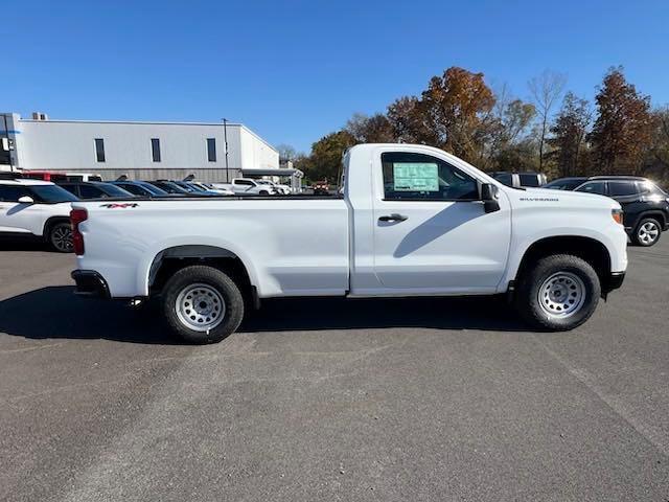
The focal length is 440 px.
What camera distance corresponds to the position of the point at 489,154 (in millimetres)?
51531

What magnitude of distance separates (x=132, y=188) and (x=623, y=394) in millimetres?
18148

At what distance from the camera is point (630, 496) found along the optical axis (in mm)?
2396

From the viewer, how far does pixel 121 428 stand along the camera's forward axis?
310 cm

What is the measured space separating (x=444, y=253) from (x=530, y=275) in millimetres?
1023

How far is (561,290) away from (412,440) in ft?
9.94

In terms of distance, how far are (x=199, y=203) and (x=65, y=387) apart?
200 cm

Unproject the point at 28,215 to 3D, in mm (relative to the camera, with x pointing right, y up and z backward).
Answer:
(-7176, 822, -10352)

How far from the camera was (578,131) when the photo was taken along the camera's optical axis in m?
37.3

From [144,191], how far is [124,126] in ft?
142

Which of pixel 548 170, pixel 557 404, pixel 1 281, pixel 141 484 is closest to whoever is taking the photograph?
pixel 141 484

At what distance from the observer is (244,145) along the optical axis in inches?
2373

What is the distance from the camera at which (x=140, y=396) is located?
3543 millimetres

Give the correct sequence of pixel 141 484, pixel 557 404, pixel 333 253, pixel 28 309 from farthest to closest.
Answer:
1. pixel 28 309
2. pixel 333 253
3. pixel 557 404
4. pixel 141 484

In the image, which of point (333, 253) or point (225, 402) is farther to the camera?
point (333, 253)

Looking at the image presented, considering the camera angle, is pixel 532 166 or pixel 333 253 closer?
pixel 333 253

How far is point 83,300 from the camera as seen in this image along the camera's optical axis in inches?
252

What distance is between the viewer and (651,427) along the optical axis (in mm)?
3049

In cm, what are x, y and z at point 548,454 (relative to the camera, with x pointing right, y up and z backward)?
(135, -128, -278)

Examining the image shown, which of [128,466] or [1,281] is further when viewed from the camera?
[1,281]

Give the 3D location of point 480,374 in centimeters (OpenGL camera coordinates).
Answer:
(128, -109, -388)

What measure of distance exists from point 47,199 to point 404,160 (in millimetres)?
9625

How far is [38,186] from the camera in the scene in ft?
35.1
